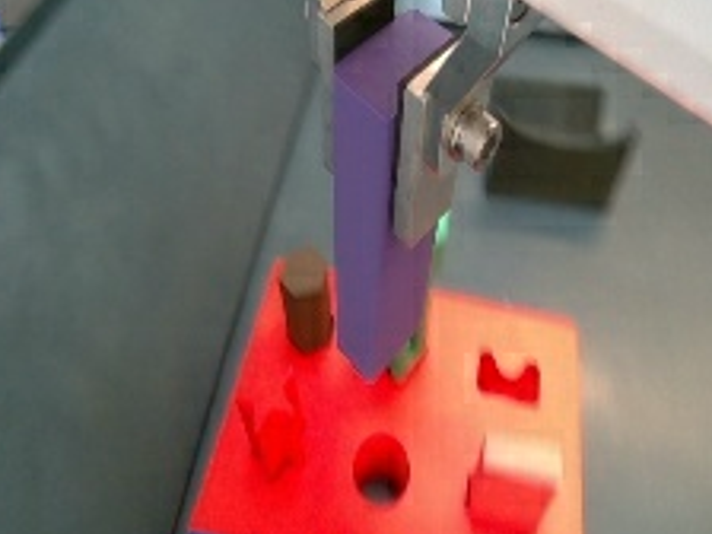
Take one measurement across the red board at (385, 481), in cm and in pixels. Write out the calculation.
Actual size ≈ 23.5 cm
Edges: (205, 481), (580, 481)
Size in pixels = 580 - 205 = 375 px
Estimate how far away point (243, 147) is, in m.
0.48
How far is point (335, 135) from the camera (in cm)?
13.4
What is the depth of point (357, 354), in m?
0.19
